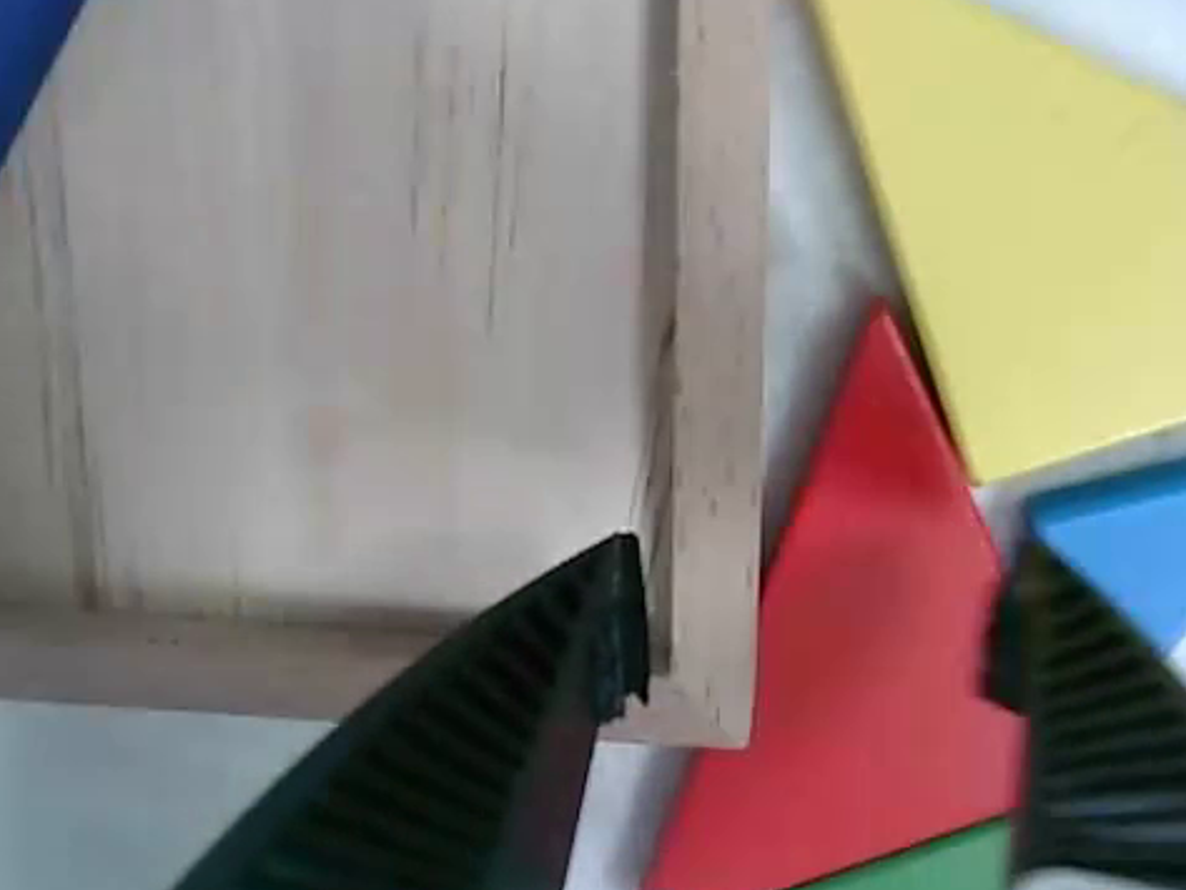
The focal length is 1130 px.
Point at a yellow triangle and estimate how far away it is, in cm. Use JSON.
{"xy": [1124, 272], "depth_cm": 13.0}
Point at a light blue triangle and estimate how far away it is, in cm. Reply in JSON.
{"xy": [1164, 532], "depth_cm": 13.6}
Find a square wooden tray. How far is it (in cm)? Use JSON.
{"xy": [349, 302], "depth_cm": 14.4}
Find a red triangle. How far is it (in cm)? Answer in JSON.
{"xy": [878, 753], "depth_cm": 14.7}
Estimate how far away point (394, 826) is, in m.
0.089
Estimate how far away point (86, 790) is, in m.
0.165
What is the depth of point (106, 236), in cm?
14.4
